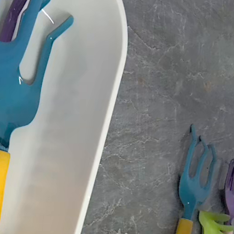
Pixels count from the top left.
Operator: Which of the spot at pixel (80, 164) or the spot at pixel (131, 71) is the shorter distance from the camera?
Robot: The spot at pixel (80, 164) is closer.
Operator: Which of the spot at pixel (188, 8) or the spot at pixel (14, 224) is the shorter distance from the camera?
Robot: The spot at pixel (14, 224) is closer.
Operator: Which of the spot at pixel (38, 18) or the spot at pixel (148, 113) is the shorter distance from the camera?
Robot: The spot at pixel (38, 18) is closer.
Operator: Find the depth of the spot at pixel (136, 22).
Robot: Its depth is about 35.9 centimetres.
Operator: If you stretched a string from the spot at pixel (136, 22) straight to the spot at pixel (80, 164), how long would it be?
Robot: Estimated: 19.1 centimetres.
